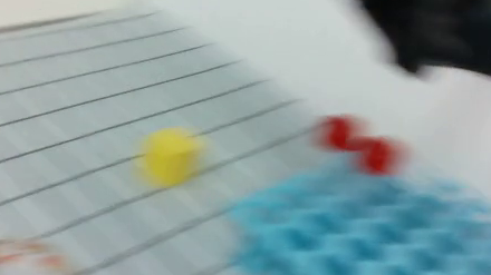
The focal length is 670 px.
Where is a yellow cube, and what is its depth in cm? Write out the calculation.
Position in the image: (170, 158)
Edge pixels: (163, 185), (177, 128)
Size in pixels = √((177 − 163)² + (185 − 128)²) = 59 px
Actual size ≈ 5.1 cm
Distance from the camera = focal length × actual size ÷ size in pixels = 670 × 5.1 ÷ 59 = 57.9 cm
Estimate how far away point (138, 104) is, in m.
0.666
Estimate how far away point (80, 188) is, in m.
0.539
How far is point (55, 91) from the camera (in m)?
0.655
